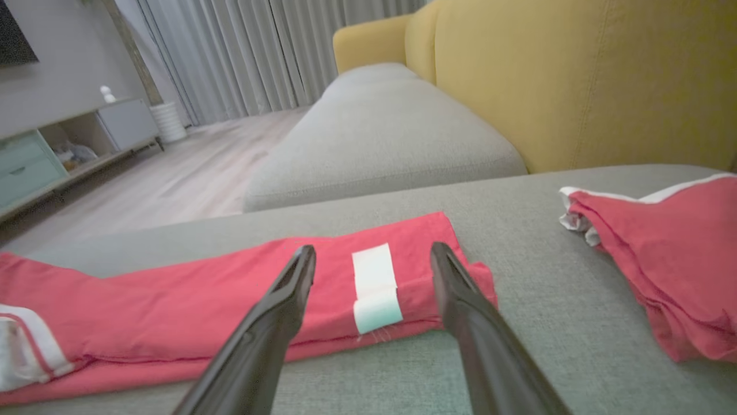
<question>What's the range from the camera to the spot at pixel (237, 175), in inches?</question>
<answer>65.0 in</answer>
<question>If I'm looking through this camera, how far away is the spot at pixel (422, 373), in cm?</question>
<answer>15.2 cm</answer>
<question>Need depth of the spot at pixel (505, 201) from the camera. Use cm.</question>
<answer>29.1 cm</answer>
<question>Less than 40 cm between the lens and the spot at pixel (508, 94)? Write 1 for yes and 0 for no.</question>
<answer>0</answer>
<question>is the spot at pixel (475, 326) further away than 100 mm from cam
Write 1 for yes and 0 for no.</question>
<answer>0</answer>
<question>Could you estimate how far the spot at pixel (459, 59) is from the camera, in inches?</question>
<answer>36.1 in</answer>
